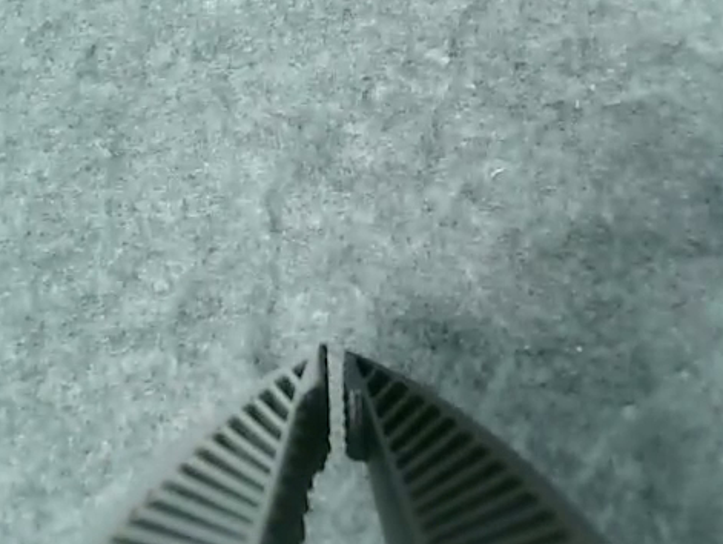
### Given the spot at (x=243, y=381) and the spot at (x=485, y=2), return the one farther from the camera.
the spot at (x=485, y=2)

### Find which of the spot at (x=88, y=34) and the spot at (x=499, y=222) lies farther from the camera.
the spot at (x=88, y=34)

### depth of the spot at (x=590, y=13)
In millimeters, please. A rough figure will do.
188 millimeters

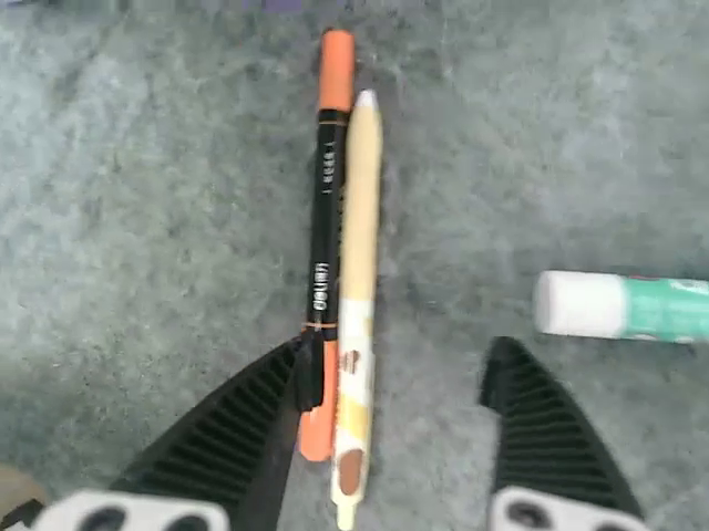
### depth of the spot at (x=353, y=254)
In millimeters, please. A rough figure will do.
166 millimeters

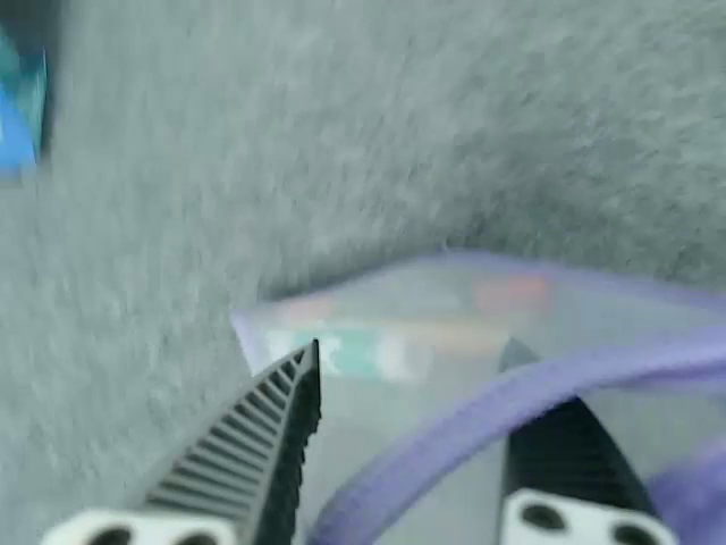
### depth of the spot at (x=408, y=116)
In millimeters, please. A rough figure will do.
323 millimeters

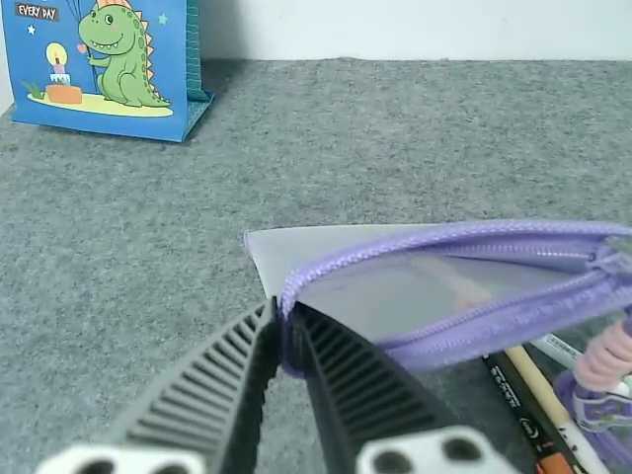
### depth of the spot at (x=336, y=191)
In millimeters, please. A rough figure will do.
376 millimeters

